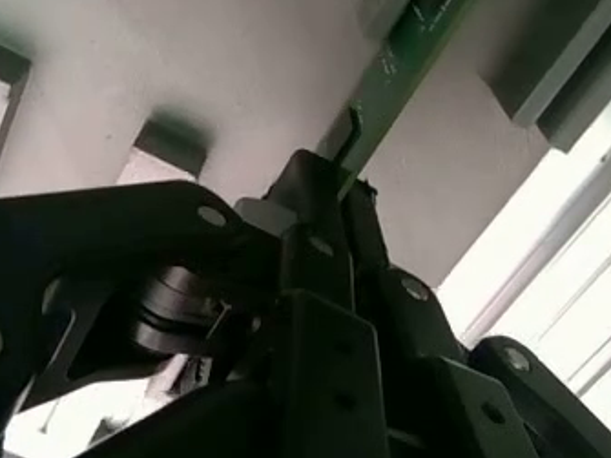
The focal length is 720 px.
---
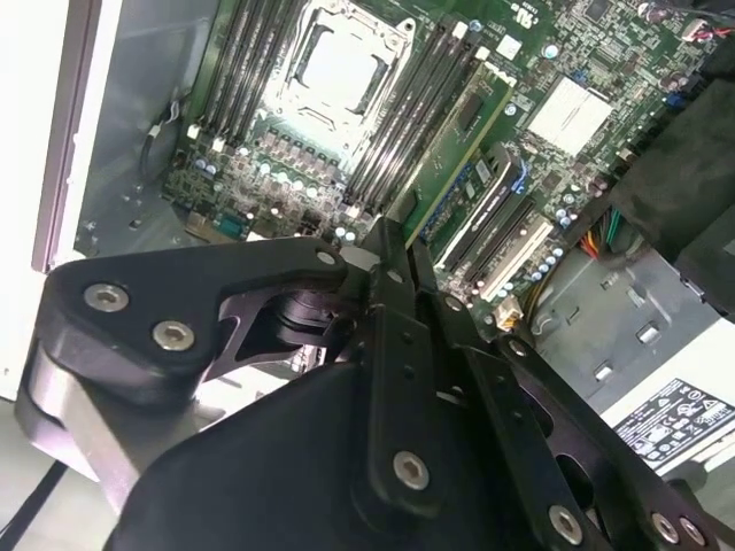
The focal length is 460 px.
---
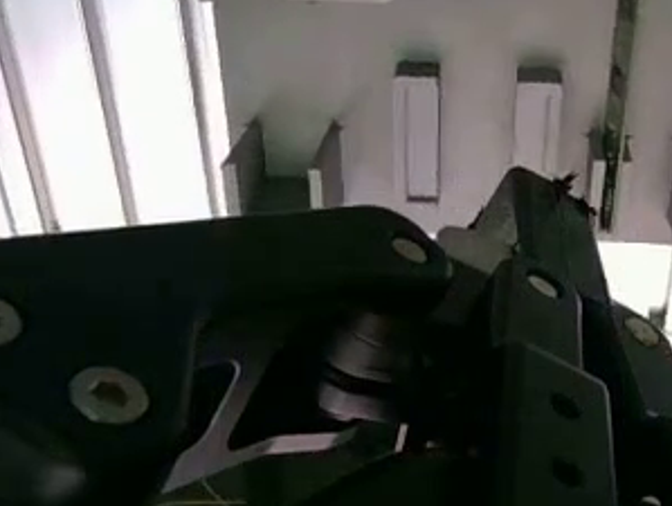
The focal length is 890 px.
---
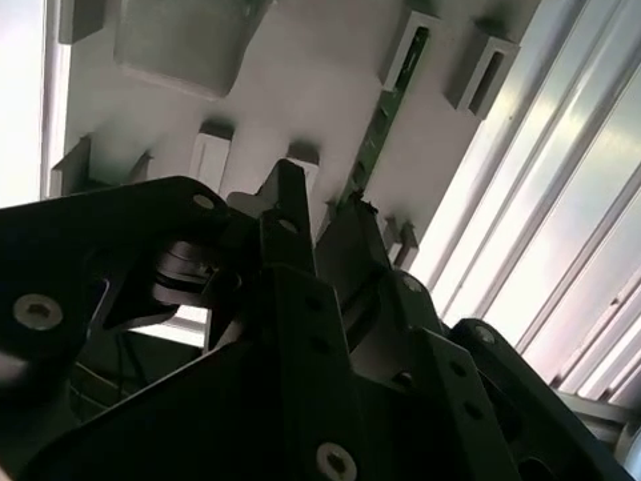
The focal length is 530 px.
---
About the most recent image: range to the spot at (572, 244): 324 millimeters.
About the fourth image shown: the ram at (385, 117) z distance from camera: 262 millimeters.
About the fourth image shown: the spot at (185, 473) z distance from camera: 61 millimeters.
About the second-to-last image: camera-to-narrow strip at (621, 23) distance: 321 millimeters.
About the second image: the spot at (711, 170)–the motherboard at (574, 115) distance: 96 millimeters.
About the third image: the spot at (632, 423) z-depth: 103 millimeters.
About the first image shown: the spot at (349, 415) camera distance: 80 millimeters.
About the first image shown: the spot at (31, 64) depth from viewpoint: 169 millimeters.
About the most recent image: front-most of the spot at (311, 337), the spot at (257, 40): The spot at (311, 337).
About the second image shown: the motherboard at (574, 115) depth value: 319 millimeters.
